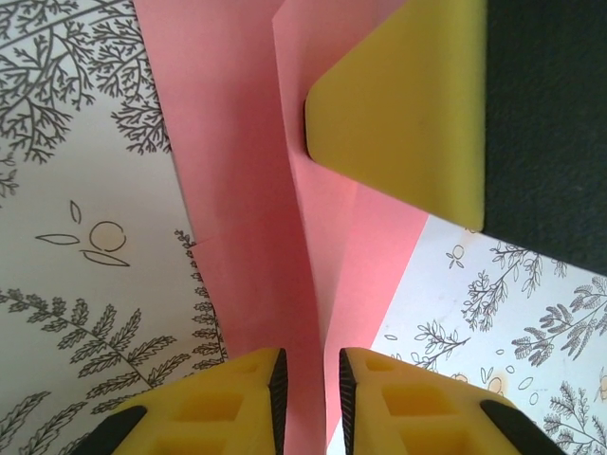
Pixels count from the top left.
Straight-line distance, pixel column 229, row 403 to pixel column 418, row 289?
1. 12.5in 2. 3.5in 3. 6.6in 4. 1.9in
2
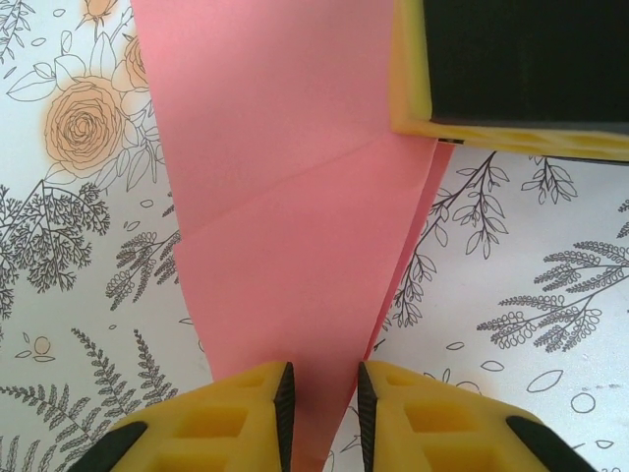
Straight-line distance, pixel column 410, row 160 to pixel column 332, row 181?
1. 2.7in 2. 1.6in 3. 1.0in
3
